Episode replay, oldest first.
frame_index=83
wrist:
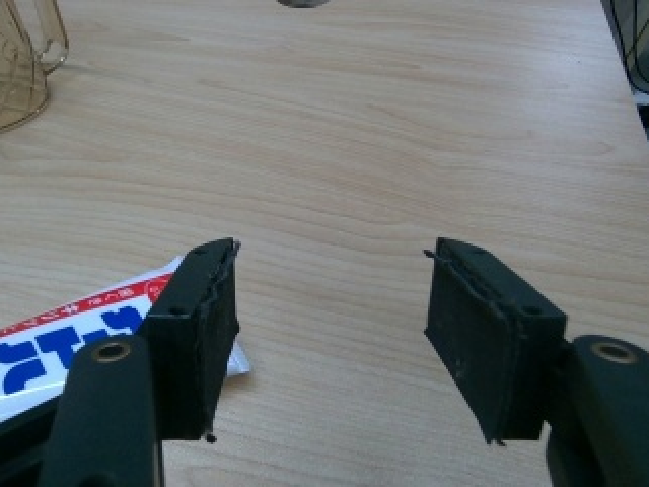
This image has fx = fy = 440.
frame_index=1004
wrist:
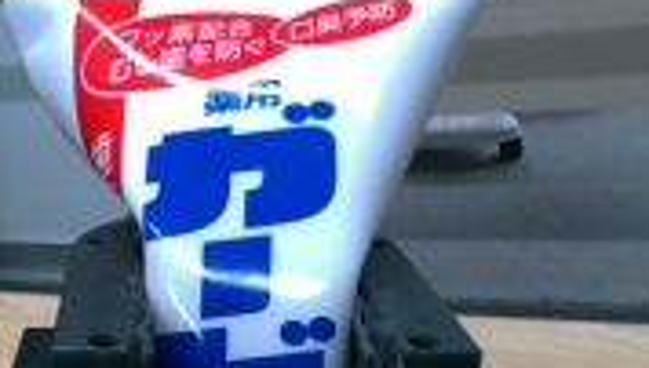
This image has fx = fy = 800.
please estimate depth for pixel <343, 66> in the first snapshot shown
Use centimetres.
31.1 cm
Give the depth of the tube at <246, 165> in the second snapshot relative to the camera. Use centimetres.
8.9 cm
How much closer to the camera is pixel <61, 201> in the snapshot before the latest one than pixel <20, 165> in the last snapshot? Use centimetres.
135.3 cm
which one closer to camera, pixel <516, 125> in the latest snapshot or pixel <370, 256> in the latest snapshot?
Pixel <370, 256> in the latest snapshot
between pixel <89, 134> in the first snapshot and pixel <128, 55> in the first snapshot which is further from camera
Pixel <128, 55> in the first snapshot
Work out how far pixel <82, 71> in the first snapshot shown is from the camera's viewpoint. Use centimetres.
30.1 cm
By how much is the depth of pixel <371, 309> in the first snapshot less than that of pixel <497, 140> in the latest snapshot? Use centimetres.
169.9 cm
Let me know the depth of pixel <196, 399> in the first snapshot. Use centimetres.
7.3 cm
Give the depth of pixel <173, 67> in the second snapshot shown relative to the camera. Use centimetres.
9.1 cm
